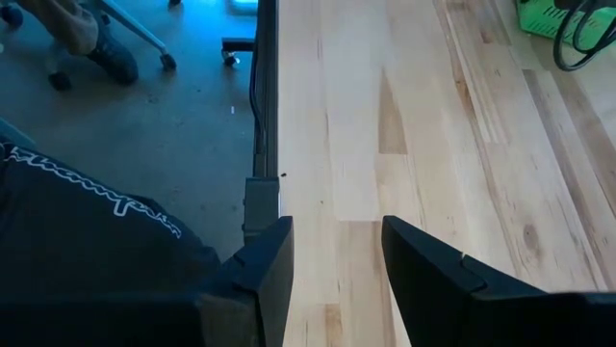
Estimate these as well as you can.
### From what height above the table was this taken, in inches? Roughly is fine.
Approximately 10in.

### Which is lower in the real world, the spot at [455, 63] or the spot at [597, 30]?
The spot at [455, 63].

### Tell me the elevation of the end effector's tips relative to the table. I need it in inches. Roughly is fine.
Approximately 6in.

